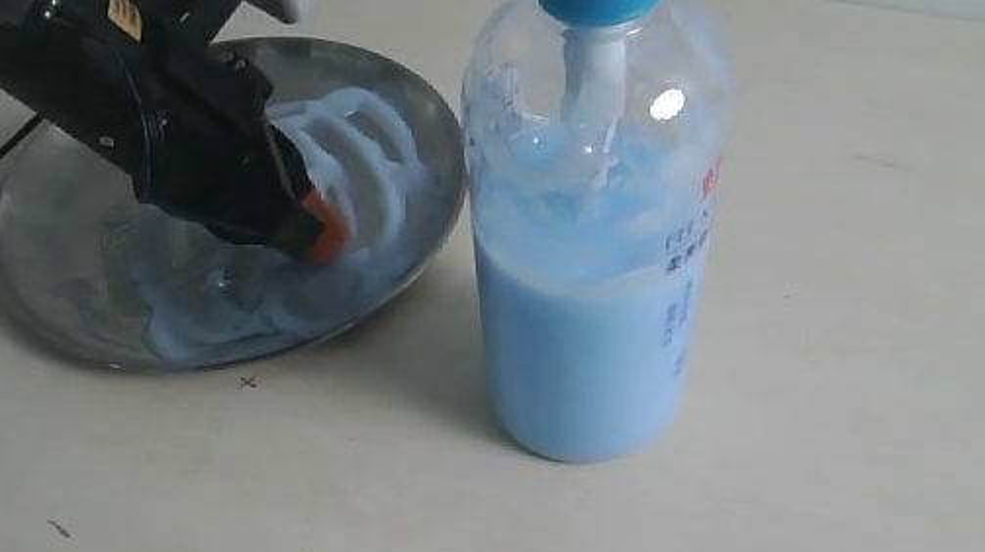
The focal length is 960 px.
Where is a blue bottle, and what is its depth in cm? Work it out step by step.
Position in the image: (598, 280)
Opposite edges: (472, 224), (711, 224)
Size in the image = 711 - 472 = 239 px
Actual size ≈ 8.1 cm
Depth = focal length · actual size / size in the image = 960 · 8.1 / 239 = 32.5 cm
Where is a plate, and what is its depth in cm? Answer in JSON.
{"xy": [46, 239], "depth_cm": 52.7}
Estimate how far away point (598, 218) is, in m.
0.305
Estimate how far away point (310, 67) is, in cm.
58.5
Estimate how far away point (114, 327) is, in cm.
48.9
